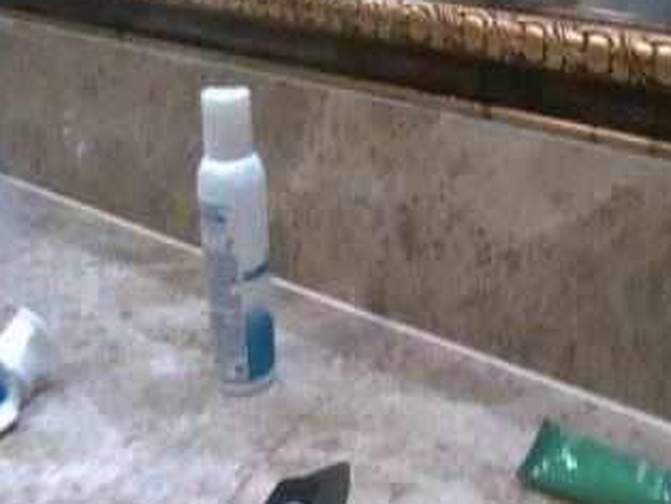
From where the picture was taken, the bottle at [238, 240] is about 42.5 cm away.
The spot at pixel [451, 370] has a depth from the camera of 46.1 cm.
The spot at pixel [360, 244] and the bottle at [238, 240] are 12.0 cm apart.
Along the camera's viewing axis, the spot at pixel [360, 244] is 52.0 cm out.
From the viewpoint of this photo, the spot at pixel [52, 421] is 44.4 cm away.
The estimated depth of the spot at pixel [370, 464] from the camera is 39.3 cm.
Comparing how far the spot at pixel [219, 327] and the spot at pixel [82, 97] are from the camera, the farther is the spot at pixel [82, 97].
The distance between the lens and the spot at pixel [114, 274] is 60.0 cm.
